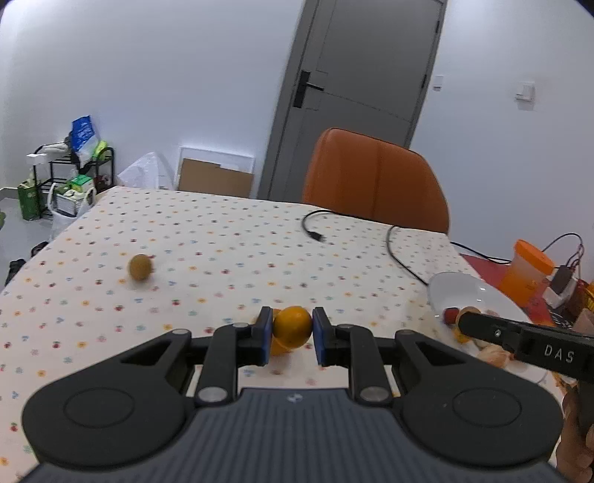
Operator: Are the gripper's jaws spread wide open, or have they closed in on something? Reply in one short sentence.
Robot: The jaws have closed in on something between their tips.
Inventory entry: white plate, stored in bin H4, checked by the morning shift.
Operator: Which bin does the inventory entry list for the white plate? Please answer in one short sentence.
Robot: The white plate is listed in bin H4.
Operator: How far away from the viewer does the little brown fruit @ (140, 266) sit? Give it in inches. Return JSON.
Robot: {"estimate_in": 9.7}
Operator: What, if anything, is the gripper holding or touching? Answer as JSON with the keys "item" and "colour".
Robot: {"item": "small round fruit", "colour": "orange"}
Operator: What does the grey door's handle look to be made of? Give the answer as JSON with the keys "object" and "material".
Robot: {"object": "door handle", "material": "black metal"}
